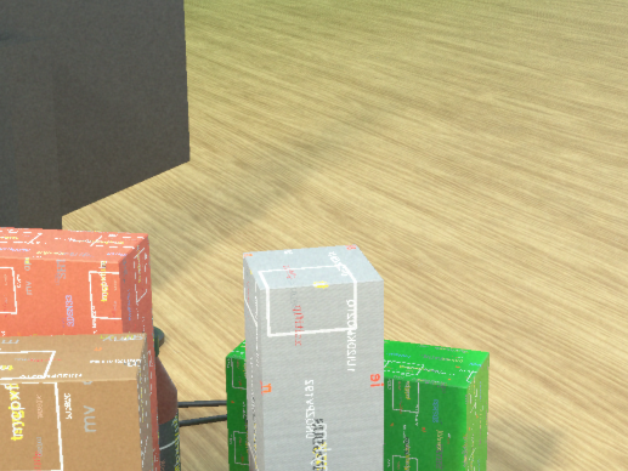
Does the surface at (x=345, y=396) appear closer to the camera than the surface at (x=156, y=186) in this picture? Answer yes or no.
Yes.
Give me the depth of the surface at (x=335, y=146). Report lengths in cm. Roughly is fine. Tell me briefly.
Looks like 191 cm.
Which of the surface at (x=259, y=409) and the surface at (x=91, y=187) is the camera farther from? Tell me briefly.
The surface at (x=91, y=187) is further away.
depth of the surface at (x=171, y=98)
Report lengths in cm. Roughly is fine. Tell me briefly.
It's roughly 129 cm from the lens.
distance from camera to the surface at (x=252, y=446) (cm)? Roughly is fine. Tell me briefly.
Estimated at 81 cm.
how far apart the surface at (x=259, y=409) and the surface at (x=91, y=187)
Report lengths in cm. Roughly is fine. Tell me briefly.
Around 48 cm.
